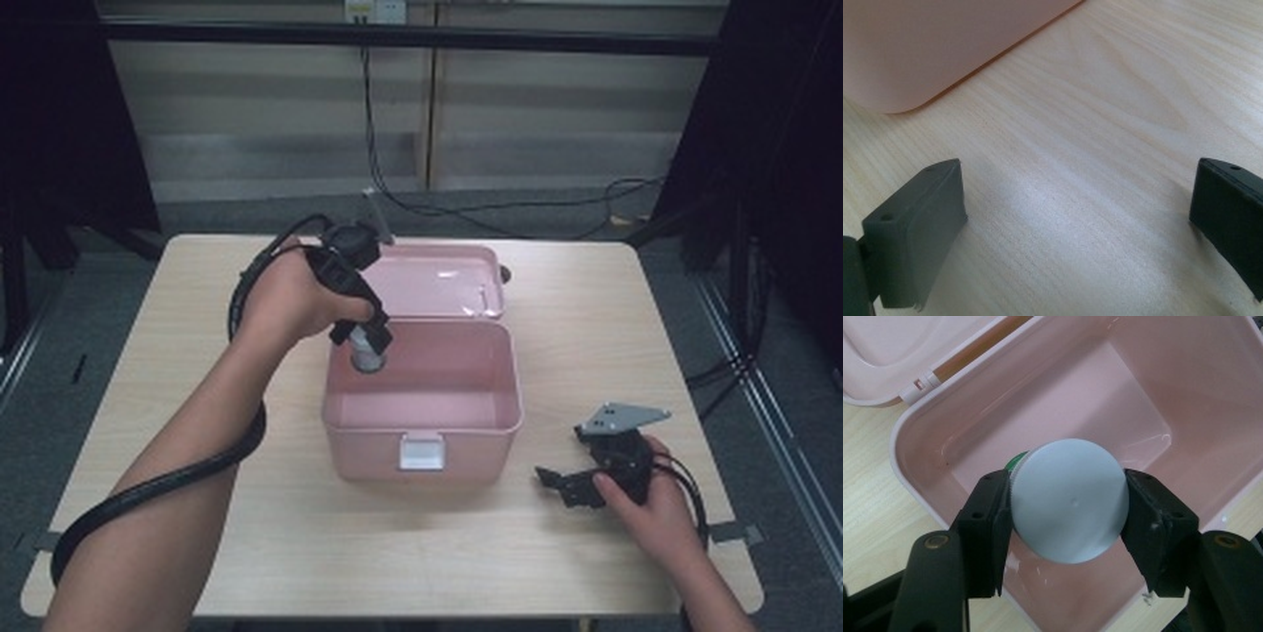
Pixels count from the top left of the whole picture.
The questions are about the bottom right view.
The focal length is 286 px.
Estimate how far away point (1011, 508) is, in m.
0.09
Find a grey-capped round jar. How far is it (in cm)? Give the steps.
Pixel: (1069, 501)
Endpoints: (1067, 439), (1072, 562)
Apparent size = √((1072 - 1067)² + (562 - 439)²) = 123 px
True size ≈ 4.0 cm
Distance = focal length · true size / apparent size = 286 · 4.0 / 123 = 9.3 cm
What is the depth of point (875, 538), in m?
0.26
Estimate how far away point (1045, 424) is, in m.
0.28
